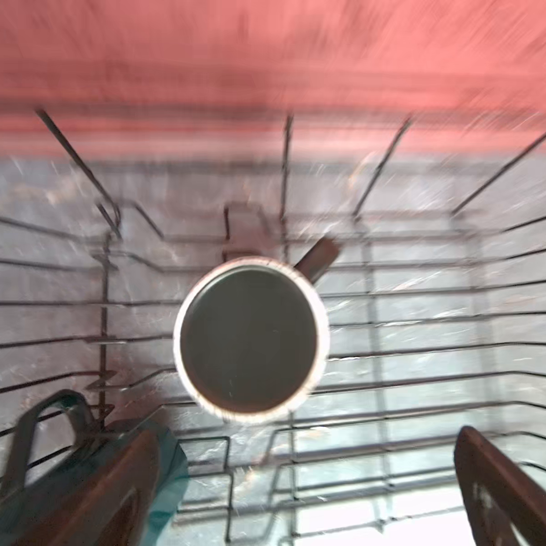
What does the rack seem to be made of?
It seems to be made of thin metal wire.

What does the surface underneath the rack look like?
A shiny grey surface

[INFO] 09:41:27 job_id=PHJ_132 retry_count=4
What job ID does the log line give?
The log line gives the job ID as PHJ_132.

How far past the fingertips, in the pointing direction, is the black mug located at (250, 333), in centimetres? Return JSON.
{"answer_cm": 7.5}

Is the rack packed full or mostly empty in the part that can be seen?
The visible part of the rack is mostly empty.

Which direction and how far sideways to align the fingertips with the black mug located at (250, 333), in centimetres? Return JSON. Use signs: + is right.
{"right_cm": -3.1}

